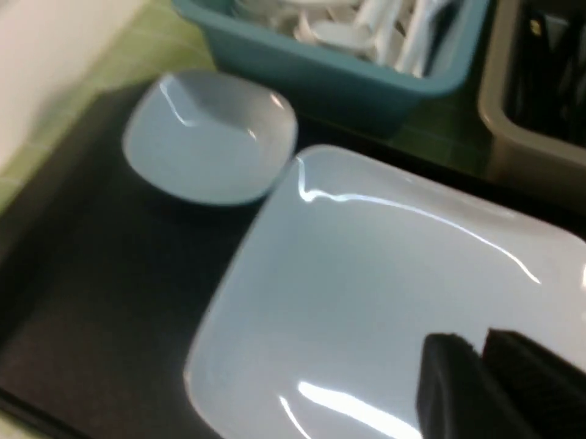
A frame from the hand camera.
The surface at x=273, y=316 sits 38.7 cm from the camera.
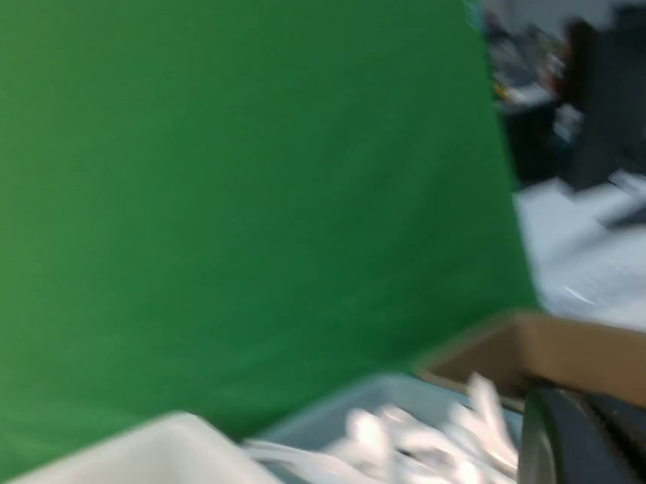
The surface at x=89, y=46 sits 60.0 cm from the camera.
